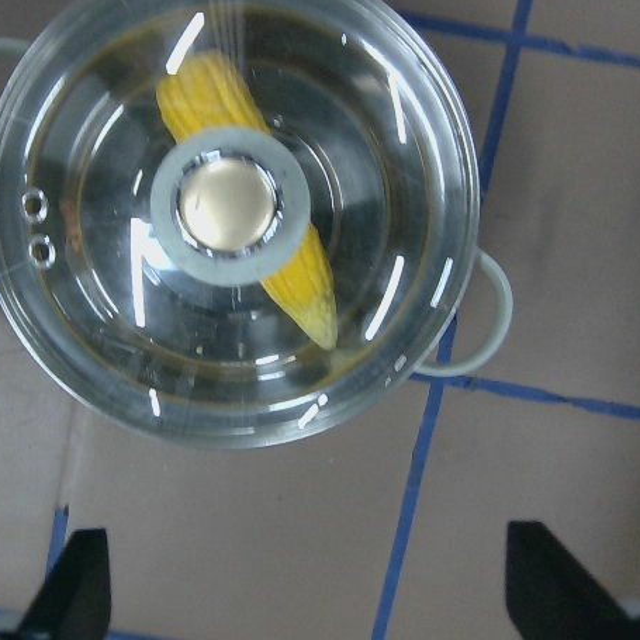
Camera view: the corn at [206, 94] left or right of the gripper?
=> left
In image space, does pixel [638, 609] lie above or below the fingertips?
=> below
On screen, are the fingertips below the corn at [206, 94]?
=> yes
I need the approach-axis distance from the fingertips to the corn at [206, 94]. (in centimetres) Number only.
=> 20.2
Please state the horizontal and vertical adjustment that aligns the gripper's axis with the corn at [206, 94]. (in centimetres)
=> 3.9 left; 15.1 up
